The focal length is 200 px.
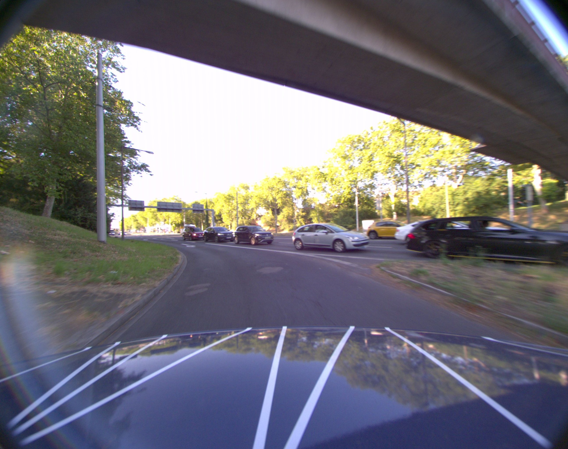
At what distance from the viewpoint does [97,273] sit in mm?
5300

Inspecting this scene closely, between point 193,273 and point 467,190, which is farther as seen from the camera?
point 467,190

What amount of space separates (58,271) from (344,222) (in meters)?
47.6

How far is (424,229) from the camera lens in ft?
23.3

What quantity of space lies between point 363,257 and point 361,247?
621mm

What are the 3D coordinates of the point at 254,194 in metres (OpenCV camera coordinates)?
(-11.55, -12.11, 75.22)

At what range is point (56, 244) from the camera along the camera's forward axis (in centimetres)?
755

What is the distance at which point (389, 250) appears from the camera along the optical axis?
10.3 metres

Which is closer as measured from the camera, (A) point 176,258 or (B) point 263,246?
(A) point 176,258

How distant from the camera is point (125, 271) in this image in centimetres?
642

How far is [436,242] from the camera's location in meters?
6.66

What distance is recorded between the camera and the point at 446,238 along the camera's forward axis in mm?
6562

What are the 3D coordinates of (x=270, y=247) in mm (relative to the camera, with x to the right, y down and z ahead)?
(-1037, 1483, 14470)

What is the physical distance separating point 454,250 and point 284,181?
2162 inches

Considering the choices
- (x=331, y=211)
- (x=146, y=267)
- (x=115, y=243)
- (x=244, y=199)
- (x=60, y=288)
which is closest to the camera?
(x=60, y=288)

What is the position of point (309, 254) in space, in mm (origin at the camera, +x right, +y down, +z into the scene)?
(1275, 1421, 10227)

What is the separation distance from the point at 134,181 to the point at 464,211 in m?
50.1

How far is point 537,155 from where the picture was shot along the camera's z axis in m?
16.0

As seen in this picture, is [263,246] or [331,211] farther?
[331,211]

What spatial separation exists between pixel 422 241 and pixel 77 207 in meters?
27.5

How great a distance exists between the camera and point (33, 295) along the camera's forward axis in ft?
12.1

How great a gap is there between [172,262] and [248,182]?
2831 inches

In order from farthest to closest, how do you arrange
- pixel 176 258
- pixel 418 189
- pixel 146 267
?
1. pixel 418 189
2. pixel 176 258
3. pixel 146 267
